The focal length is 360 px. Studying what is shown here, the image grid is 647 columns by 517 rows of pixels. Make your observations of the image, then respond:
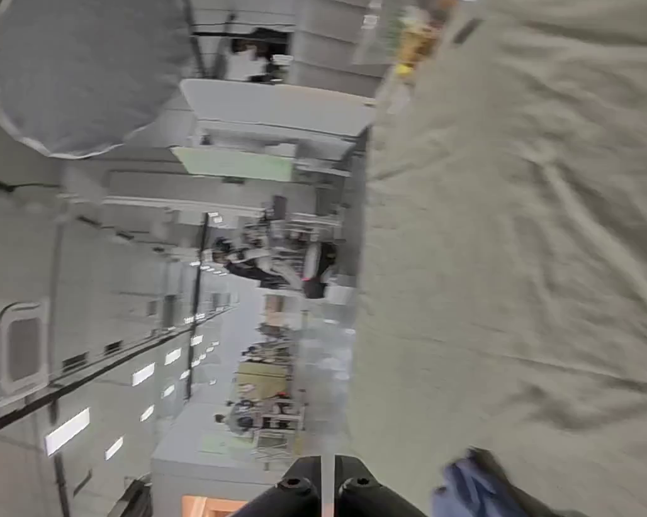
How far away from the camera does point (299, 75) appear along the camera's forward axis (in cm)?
126.0

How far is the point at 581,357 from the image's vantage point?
0.278 metres

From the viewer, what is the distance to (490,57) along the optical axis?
515 millimetres

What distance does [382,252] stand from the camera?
0.955 meters

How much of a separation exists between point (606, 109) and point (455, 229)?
0.328 m

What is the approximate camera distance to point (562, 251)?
0.332 metres

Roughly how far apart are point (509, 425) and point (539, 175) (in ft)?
1.002

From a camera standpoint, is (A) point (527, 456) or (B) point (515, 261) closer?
(A) point (527, 456)

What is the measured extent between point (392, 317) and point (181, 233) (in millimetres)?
7501

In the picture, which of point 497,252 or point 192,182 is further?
point 192,182

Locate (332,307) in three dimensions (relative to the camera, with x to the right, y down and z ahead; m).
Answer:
(0.098, 0.526, 3.799)

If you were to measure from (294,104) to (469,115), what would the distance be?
114.28 inches

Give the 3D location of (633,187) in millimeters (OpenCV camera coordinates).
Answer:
(283, -76, 246)

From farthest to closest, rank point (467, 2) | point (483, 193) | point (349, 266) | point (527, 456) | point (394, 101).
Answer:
point (349, 266) → point (394, 101) → point (467, 2) → point (483, 193) → point (527, 456)

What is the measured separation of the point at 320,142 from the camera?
4.118 m

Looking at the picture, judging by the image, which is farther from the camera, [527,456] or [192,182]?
[192,182]

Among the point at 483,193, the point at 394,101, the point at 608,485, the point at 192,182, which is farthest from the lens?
the point at 192,182

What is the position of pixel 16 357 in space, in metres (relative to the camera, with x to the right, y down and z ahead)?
(-3.157, 0.895, 2.675)

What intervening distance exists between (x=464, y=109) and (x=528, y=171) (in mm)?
248

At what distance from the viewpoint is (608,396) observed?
9.16 inches

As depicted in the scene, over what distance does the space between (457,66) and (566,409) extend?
64.4 cm

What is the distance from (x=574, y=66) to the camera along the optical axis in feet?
1.062

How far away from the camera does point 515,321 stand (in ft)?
1.281
